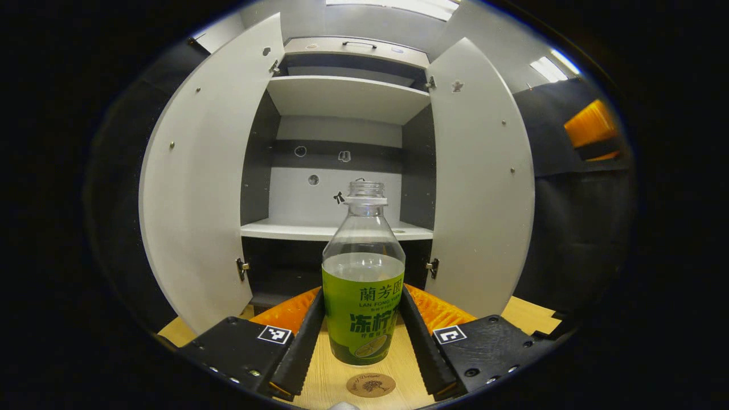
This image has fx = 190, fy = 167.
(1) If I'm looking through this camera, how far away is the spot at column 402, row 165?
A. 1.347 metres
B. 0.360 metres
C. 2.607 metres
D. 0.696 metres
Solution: D
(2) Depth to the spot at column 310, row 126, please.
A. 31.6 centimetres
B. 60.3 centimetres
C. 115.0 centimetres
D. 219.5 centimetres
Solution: B
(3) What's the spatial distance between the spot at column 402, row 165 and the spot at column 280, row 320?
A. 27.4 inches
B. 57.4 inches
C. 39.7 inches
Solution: A
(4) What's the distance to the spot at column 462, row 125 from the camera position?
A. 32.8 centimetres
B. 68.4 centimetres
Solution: A
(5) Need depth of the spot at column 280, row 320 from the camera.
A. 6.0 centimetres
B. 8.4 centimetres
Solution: B
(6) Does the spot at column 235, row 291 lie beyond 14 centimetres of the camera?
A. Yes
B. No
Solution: A
